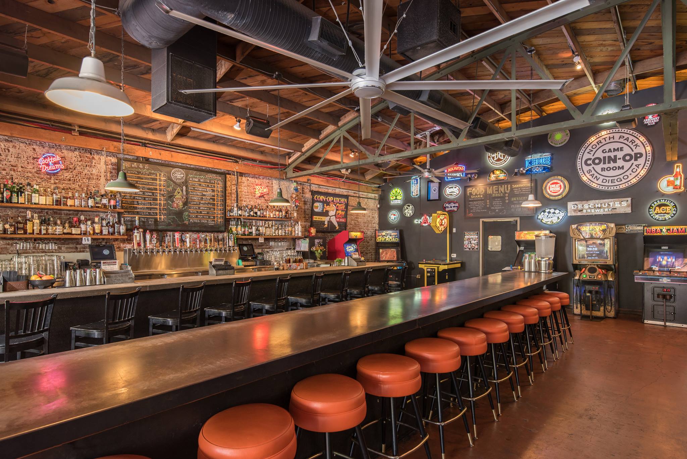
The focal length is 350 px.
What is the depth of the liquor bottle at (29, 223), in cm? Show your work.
Edges: (29, 210), (29, 234)
True span ≈ 35.2 cm
Span in pixels = 234 − 210 = 24 px
Depth = focal length × true span ÷ span in pixels = 350 × 35.2 ÷ 24 = 513.3 cm
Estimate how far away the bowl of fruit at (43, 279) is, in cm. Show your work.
Edges: (28, 280), (55, 280)
True span ≈ 29.8 cm
Span in pixels = 55 − 28 = 27 px
Depth = focal length × true span ÷ span in pixels = 350 × 29.8 ÷ 27 = 386.3 cm
